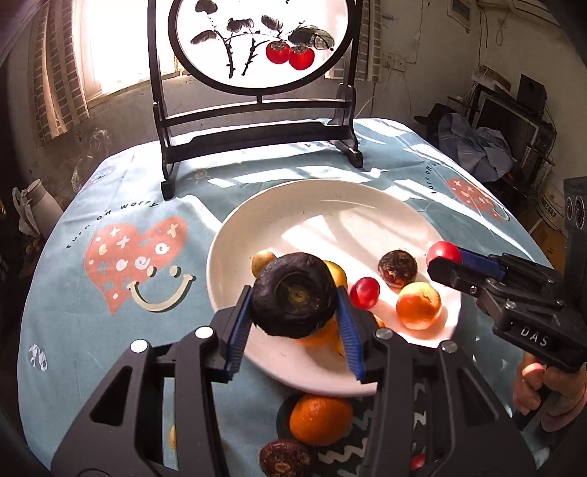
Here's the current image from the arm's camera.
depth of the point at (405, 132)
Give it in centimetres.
It's about 54.2 centimetres away.

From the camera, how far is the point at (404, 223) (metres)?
Roughly 0.268 metres.

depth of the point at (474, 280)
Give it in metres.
The depth is 0.109 metres.

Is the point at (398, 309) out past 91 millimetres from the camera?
yes

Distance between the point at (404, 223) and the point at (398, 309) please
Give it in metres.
Looks like 0.131 metres.

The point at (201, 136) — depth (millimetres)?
The depth is 349 millimetres.

